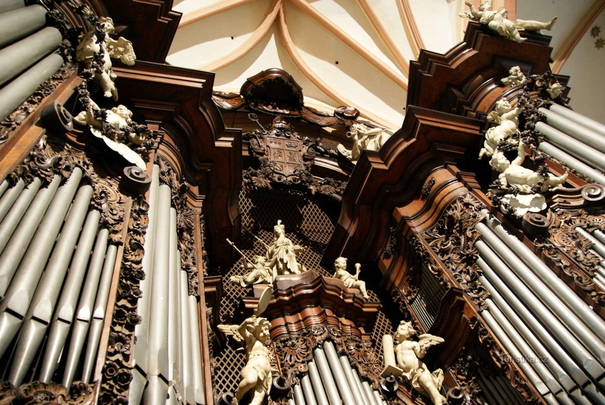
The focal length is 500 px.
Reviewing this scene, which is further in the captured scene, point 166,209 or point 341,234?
point 341,234

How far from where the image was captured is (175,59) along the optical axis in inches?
440

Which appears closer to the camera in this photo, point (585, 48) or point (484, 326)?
point (484, 326)

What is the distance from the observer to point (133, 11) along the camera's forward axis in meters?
6.42

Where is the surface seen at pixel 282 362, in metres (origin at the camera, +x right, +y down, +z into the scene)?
(-0.21, 1.66, 5.20)

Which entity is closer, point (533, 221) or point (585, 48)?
point (533, 221)

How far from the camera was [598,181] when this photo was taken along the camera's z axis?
541cm

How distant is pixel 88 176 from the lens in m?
3.85

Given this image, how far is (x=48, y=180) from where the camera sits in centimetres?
337

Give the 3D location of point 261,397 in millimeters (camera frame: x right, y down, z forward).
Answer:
(-381, 1817, 4672)

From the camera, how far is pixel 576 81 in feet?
36.2

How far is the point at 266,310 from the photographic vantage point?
5.78 metres

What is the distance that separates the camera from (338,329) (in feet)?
18.6

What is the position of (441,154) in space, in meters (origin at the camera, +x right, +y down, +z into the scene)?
(1.96, -0.68, 7.07)

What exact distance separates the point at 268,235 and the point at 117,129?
3.68m

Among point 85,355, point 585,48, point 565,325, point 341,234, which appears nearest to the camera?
point 85,355

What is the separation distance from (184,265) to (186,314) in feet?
2.31

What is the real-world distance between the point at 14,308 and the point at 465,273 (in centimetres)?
481

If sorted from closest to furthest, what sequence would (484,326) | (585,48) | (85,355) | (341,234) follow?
(85,355)
(484,326)
(341,234)
(585,48)

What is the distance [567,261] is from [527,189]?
1.13 meters

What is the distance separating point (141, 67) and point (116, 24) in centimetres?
111

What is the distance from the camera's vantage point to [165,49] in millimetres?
6824

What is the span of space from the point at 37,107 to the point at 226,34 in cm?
914
